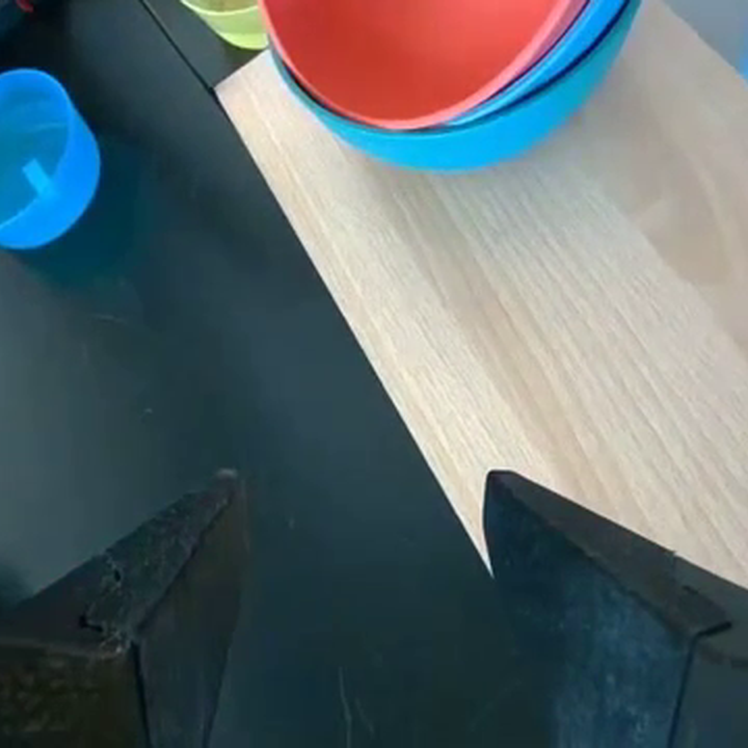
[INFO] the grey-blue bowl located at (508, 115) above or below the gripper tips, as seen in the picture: Above
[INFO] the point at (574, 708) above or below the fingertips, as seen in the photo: Below
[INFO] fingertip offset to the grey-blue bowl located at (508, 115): Right 6.5 cm, up 6.4 cm, forward 17.3 cm
